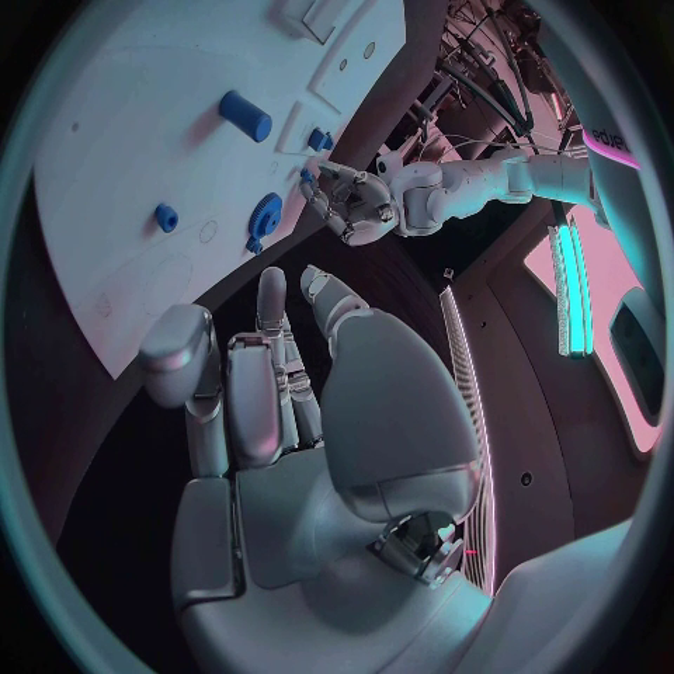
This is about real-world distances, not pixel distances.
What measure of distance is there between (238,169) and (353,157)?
0.426m

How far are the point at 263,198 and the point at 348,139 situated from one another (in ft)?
0.824

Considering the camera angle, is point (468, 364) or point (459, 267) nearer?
point (468, 364)

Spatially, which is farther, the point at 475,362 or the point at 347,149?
the point at 475,362

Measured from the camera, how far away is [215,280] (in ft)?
0.795

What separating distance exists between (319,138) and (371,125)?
0.954ft

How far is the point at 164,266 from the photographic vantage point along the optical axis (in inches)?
5.37

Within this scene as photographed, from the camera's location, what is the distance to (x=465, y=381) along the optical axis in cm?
185.5

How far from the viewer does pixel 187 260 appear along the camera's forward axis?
16.4 cm

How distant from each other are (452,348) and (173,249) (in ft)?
9.162

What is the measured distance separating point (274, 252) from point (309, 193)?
0.205 metres

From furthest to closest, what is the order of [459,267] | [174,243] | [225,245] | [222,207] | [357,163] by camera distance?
[459,267] > [357,163] > [225,245] > [222,207] > [174,243]

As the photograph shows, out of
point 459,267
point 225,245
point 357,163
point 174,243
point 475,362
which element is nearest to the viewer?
point 174,243

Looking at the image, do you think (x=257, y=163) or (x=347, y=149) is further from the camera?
(x=347, y=149)

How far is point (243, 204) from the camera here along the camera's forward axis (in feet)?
0.648

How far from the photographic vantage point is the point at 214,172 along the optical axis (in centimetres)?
12.5

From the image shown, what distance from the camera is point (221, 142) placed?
0.109 m

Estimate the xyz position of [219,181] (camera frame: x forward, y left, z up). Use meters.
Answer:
(0.139, 0.106, 0.118)

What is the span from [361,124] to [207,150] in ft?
1.194

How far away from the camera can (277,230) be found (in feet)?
1.122

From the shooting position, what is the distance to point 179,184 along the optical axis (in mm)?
100

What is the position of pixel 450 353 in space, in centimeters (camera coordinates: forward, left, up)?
(229.6, -162.4, -19.1)

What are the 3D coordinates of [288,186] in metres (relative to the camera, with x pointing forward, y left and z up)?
(0.263, 0.068, 0.192)
